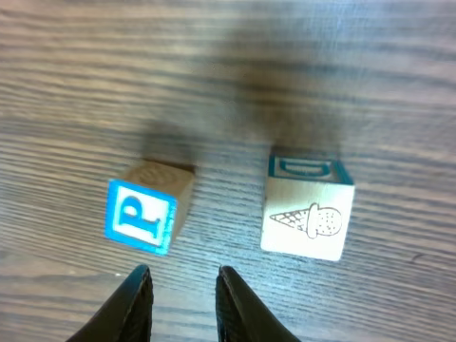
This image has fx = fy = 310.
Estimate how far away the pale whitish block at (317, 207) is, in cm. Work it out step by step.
Physical size ≈ 2.8 cm
Endpoints: (265, 201), (349, 212)
Size in pixels = √((349 - 265)² + (212 - 201)²) = 85 px
Depth = focal length × physical size / size in pixels = 310 × 2.8 / 85 = 10.2 cm
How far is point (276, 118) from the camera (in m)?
0.131
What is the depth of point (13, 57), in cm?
15.7
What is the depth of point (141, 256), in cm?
17.5
